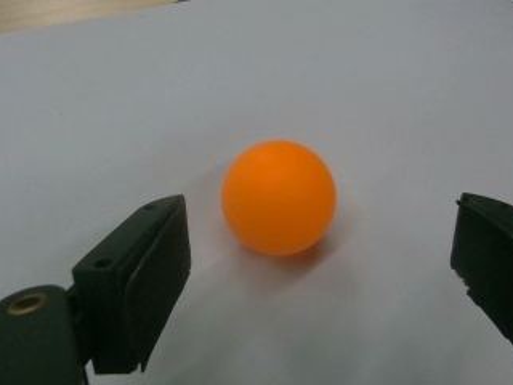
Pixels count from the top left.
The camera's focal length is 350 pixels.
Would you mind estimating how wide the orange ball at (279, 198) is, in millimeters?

Around 37 millimeters.

